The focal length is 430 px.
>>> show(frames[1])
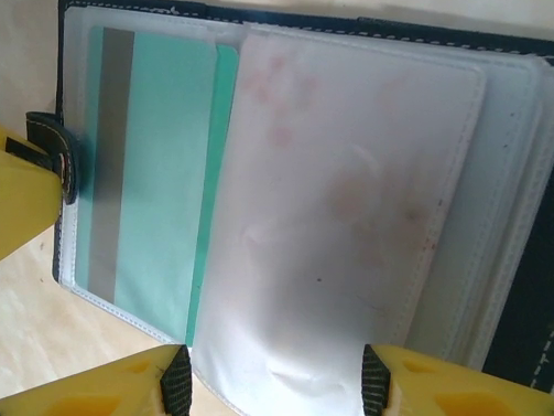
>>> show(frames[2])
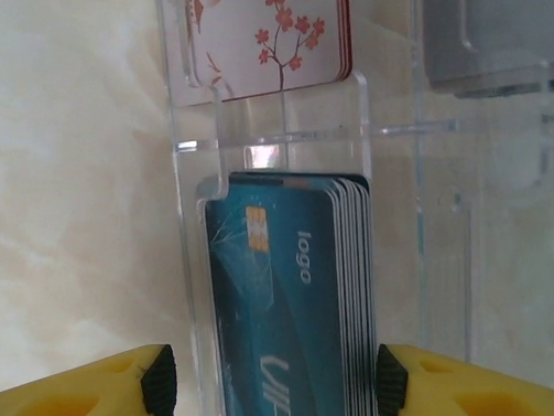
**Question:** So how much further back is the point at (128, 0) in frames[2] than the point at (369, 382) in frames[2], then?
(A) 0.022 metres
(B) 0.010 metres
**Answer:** (A)

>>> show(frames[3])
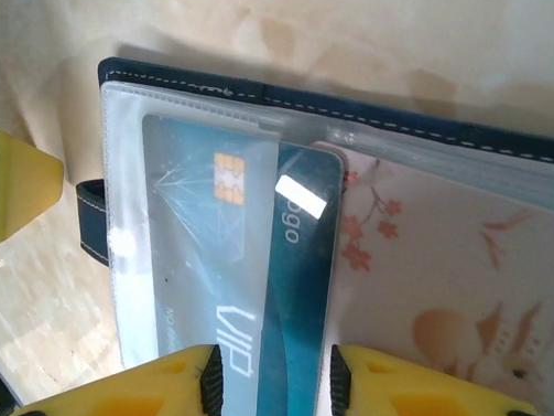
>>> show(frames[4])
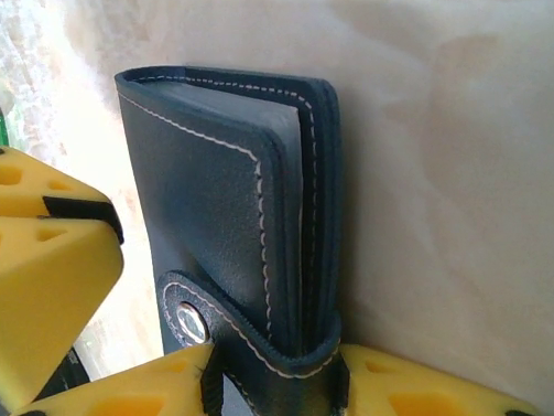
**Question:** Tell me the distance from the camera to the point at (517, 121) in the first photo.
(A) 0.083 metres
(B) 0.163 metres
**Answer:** (A)

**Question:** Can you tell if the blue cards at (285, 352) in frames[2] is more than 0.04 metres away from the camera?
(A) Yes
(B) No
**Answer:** (A)

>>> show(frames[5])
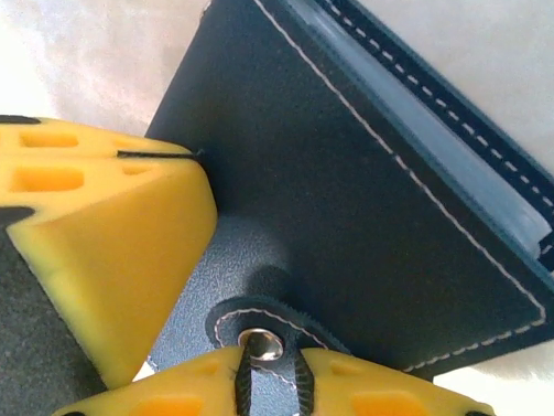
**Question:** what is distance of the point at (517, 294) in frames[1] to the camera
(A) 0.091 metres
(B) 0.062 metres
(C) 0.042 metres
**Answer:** (A)

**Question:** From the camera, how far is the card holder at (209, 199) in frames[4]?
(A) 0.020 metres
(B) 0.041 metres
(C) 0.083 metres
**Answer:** (C)

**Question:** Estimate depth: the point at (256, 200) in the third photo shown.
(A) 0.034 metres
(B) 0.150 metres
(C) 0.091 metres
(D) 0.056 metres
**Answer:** (C)

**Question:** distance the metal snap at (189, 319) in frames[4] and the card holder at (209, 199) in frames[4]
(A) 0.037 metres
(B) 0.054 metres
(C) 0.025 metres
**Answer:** (A)

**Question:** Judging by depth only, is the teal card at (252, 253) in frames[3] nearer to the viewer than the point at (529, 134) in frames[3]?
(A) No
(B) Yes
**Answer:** (A)

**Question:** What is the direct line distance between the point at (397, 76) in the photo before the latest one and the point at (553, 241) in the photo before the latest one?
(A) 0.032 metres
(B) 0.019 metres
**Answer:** (A)

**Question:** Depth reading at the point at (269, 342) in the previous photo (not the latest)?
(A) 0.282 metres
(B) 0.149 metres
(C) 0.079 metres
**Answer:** (C)

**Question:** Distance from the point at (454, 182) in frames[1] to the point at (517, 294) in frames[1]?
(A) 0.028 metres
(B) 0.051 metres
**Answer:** (A)

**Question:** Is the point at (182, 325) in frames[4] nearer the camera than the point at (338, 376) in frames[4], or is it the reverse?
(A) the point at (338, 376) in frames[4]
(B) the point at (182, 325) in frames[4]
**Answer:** (A)

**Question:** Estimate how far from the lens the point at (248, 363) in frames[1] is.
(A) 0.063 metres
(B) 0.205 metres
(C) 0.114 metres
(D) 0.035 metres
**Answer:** (C)

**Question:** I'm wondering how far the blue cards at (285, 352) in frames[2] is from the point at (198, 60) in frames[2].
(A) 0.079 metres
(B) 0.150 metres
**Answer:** (A)

